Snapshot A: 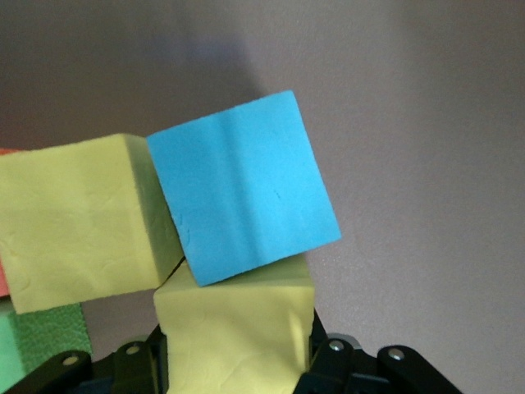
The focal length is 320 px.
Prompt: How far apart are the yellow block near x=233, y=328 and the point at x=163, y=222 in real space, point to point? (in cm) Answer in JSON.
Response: {"estimate_cm": 5.5}

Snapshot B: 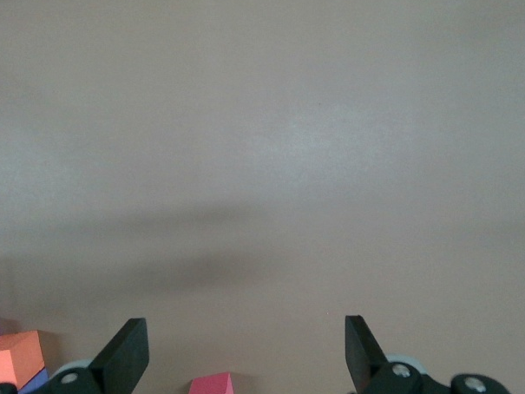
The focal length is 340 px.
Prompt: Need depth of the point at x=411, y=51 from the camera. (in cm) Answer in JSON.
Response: {"estimate_cm": 51.1}

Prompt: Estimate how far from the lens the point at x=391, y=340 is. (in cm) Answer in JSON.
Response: {"estimate_cm": 54.0}

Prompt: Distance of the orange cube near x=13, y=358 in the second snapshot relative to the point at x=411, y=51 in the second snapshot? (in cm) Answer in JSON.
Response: {"estimate_cm": 74.8}

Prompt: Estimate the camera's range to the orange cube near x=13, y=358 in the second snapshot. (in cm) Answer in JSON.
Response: {"estimate_cm": 48.9}

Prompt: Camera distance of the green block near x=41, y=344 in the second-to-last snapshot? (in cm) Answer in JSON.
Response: {"estimate_cm": 14.2}

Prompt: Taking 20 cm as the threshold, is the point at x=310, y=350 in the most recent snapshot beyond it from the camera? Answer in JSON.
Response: {"estimate": true}

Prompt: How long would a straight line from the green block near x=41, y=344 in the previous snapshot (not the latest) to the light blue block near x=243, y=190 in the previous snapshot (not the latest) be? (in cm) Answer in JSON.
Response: {"estimate_cm": 11.7}

